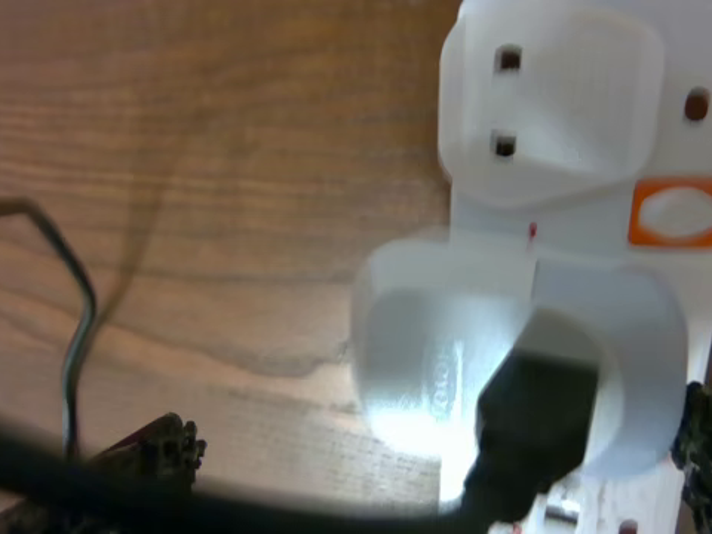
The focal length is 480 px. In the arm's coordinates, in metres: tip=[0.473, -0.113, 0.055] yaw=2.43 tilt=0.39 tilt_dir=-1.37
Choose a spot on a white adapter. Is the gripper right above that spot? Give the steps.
White adapter: at (427, 344)
Where the gripper would land: (424, 421)
Error right in the picture: about 0.001 m
Error up in the picture: about 0.018 m
Picture right, in the arm's axes = (cos(yaw), sin(yaw)) = (cos(2.43), sin(2.43)) = (-0.757, 0.653)
Picture up, in the arm's axes = (-sin(yaw), cos(yaw)) = (-0.653, -0.757)
Move = error right * picture right + error up * picture up = 0.001 * (-0.757, 0.653) + 0.018 * (-0.653, -0.757) = (-0.013, -0.013) m
Goal = tip + move = (0.473, -0.113) + (-0.013, -0.013) = (0.460, -0.126) m
Distance to move = sqrt((-0.013)^2 + (-0.013)^2) = 0.018 m
Lined up (within 0.02 m)? 0.018 < 0.02, so yes
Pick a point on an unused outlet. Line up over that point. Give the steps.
Unused outlet: at (558, 89)
Where the gripper would land: (424, 421)
Error right in the picture: about 0.022 m
Error up in the picture: about 0.069 m
Picture right, in the arm's axes = (cos(yaw), sin(yaw)) = (cos(2.43), sin(2.43)) = (-0.757, 0.653)
Picture up, in the arm's axes = (-sin(yaw), cos(yaw)) = (-0.653, -0.757)
Move = error right * picture right + error up * picture up = 0.022 * (-0.757, 0.653) + 0.069 * (-0.653, -0.757) = (-0.062, -0.038) m
Goal = tip + move = (0.473, -0.113) + (-0.062, -0.038) = (0.411, -0.151) m
Distance to move = sqrt((-0.062)^2 + (-0.038)^2) = 0.073 m
Lined up before moving (within 0.02 m)? 0.073 >= 0.02, so no
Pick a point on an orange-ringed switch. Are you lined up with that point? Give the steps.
Orange-ringed switch: at (678, 211)
Where the gripper would land: (424, 421)
Error right in the picture: about 0.048 m
Error up in the picture: about 0.044 m
Picture right, in the arm's axes = (cos(yaw), sin(yaw)) = (cos(2.43), sin(2.43)) = (-0.757, 0.653)
Picture up, in the arm's axes = (-sin(yaw), cos(yaw)) = (-0.653, -0.757)
Move = error right * picture right + error up * picture up = 0.048 * (-0.757, 0.653) + 0.044 * (-0.653, -0.757) = (-0.065, -0.002) m
Goal = tip + move = (0.473, -0.113) + (-0.065, -0.002) = (0.408, -0.115) m
Distance to move = sqrt((-0.065)^2 + (-0.002)^2) = 0.065 m
Lined up (within 0.02 m)? 0.065 >= 0.02, so no
